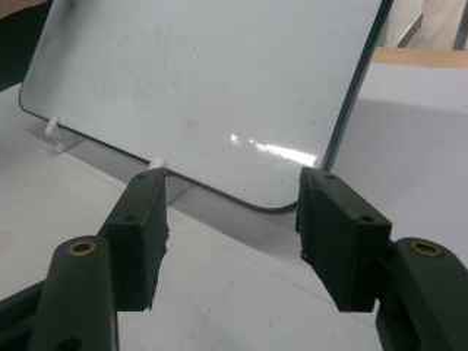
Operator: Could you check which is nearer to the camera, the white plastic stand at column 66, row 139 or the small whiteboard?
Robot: the small whiteboard
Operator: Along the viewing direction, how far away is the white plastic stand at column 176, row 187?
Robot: ~0.250 m
